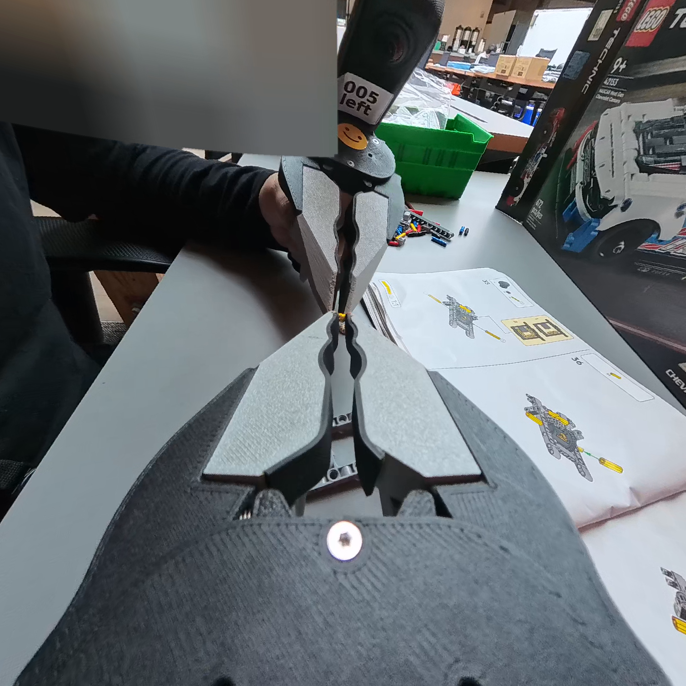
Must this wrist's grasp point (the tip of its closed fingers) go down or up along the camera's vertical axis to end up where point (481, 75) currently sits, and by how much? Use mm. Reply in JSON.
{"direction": "up", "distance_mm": 2604}

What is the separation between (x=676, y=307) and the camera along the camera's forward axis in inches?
10.27

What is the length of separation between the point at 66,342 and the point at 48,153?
0.182 meters

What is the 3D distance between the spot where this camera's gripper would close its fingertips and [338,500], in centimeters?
10.8

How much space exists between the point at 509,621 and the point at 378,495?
5.56 inches

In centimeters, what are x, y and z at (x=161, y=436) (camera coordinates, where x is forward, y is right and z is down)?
(18.4, -11.6, 6.0)

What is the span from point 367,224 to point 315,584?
0.187 metres

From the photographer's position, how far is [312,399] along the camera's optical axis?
0.278 ft

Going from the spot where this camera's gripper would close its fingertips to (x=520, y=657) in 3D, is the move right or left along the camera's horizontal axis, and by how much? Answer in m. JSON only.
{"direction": "right", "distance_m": 0.024}

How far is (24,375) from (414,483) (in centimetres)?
27.2

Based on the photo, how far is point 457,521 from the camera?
0.056m

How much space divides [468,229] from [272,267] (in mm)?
311

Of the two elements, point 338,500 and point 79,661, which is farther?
point 338,500

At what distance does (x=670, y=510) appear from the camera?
18.1 centimetres

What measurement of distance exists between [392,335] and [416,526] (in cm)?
21.2

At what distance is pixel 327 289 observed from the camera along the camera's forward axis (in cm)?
16.5

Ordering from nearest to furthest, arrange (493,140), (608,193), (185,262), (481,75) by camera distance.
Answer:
(185,262)
(608,193)
(493,140)
(481,75)

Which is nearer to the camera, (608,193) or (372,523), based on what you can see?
(372,523)

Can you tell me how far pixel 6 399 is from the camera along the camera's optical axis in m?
0.185

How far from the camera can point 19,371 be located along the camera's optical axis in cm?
19.7

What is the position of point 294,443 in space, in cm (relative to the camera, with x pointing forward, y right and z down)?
(7.1, -1.2, 2.5)

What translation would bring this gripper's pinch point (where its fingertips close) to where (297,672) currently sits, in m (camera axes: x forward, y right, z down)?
(-0.116, -0.005, 0.056)

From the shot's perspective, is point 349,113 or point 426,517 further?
point 349,113

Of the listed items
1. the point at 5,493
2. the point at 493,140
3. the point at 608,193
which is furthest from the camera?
the point at 493,140

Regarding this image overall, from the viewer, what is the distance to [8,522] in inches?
5.76

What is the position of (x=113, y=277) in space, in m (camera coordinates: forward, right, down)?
(0.927, -0.740, -0.212)

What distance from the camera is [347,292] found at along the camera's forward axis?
16.8cm
